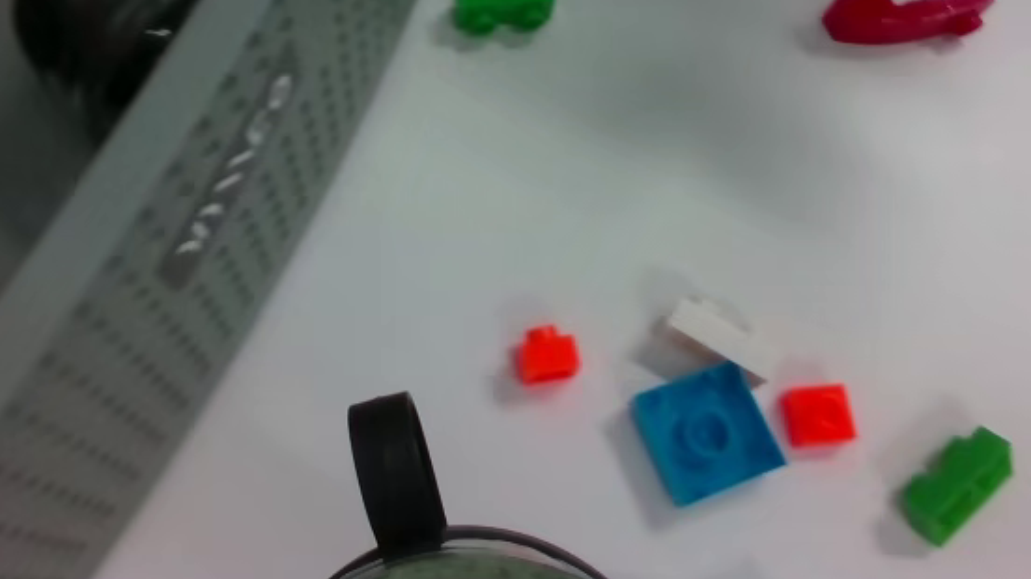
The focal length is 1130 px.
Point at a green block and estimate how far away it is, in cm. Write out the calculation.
Pixel: (942, 497)
Edges: (912, 528), (1002, 438)
Size in pixels = √((1002 − 912)² + (528 − 438)²) = 127 px
True size ≈ 3.4 cm
Depth = focal length × true size / size in pixels = 1130 × 3.4 / 127 = 30.3 cm
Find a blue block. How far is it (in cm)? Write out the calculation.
Pixel: (701, 423)
Edges: (650, 455), (758, 409)
Size in pixels = √((758 − 650)² + (455 − 409)²) = 117 px
True size ≈ 3.3 cm
Depth = focal length × true size / size in pixels = 1130 × 3.3 / 117 = 31.9 cm
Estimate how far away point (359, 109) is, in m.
0.331
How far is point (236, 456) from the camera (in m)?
0.322
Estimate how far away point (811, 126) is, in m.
0.360
